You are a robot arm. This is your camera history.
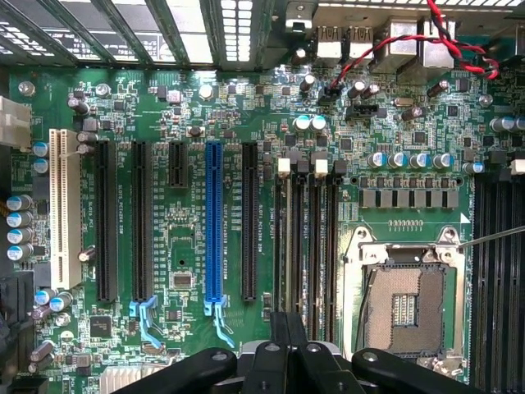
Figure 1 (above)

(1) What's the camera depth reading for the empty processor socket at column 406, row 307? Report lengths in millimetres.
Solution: 200
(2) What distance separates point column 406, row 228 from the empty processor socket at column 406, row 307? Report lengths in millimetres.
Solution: 50
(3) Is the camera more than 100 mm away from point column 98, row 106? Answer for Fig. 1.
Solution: yes
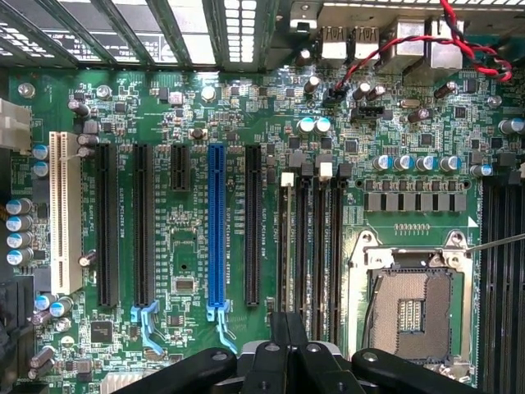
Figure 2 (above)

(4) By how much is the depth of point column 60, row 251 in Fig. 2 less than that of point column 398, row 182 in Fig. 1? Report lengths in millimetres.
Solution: 27
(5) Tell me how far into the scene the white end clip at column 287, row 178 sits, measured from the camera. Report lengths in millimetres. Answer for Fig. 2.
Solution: 171
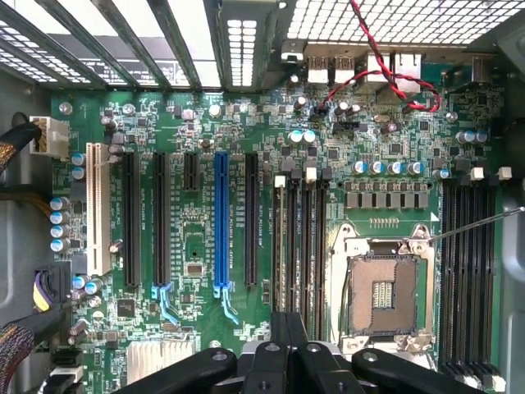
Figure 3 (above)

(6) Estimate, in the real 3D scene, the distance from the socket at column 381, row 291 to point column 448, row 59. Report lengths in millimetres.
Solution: 166
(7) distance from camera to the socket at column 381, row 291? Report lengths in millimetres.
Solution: 236
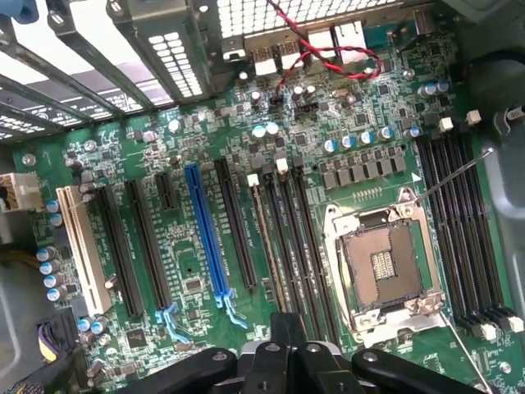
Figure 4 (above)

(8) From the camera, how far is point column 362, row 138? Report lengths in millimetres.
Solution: 224
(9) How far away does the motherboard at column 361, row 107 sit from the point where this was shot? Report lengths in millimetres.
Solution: 232
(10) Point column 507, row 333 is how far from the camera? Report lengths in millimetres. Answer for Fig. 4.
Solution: 244
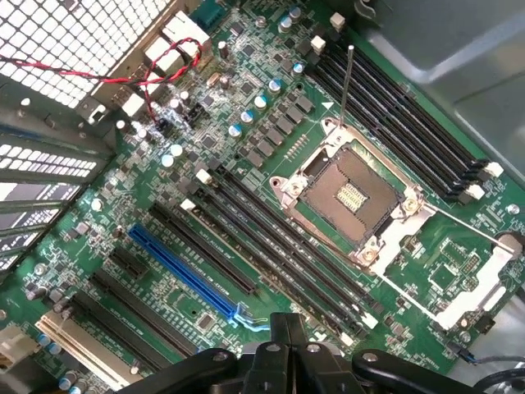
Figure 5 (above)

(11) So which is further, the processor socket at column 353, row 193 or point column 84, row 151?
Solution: processor socket at column 353, row 193
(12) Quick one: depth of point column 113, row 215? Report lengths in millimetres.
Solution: 225
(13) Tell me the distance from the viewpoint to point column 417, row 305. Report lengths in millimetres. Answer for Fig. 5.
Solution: 235
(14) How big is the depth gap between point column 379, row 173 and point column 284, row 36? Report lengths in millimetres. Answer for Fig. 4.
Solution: 30
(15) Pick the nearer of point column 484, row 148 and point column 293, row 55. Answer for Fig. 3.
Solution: point column 293, row 55
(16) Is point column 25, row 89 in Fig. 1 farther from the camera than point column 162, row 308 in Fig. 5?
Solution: no
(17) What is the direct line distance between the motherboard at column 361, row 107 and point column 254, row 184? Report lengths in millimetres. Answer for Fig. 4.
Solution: 99
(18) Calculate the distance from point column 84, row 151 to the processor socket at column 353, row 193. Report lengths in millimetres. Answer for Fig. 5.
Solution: 177
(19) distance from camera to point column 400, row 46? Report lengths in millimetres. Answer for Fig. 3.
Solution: 195
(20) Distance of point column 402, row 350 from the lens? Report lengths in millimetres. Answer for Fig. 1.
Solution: 199
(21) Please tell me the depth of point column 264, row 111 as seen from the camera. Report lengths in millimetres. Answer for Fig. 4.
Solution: 228
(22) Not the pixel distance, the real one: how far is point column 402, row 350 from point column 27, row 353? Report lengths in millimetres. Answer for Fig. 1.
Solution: 221
